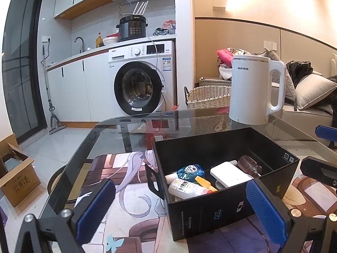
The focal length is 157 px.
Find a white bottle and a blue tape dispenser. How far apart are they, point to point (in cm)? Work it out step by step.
White bottle: at (187, 188), depth ≈ 18.4 cm
Blue tape dispenser: at (191, 170), depth ≈ 21.7 cm
Difference in the image plane ≈ 1.6 cm
Depth difference = 21.7 − 18.4 = 3.3 cm
Straight-line distance = √(difference in the image plane² + depth difference²) = √(1.6² + 3.3²) = 3.7 cm
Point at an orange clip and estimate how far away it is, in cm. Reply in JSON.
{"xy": [204, 183], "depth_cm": 19.0}
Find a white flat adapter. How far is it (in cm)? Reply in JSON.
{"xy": [229, 174], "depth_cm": 21.4}
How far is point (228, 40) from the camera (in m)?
1.481
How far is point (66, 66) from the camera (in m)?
1.359
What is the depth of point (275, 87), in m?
0.905
